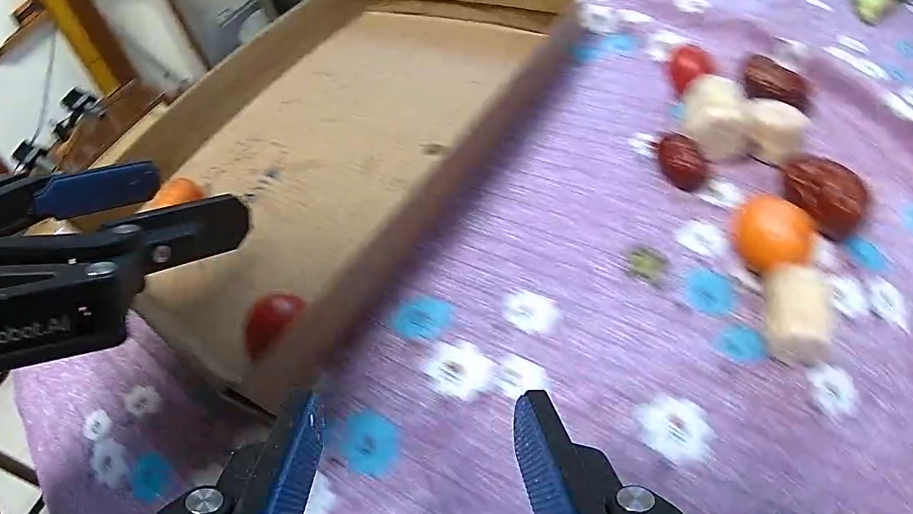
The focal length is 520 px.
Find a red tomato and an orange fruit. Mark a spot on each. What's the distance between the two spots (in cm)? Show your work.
Red tomato: at (273, 314), depth ≈ 19.7 cm
Orange fruit: at (771, 231), depth ≈ 15.6 cm
Gap across the image ≈ 18.9 cm
Depth gap = 19.7 - 15.6 = 4.1 cm
Total distance = sqrt(gap across the image^2 + depth gap^2) = sqrt(18.9^2 + 4.1^2) = 19.3 cm
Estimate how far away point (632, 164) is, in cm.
23.1
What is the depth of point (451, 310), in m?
0.209
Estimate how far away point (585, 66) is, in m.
0.292
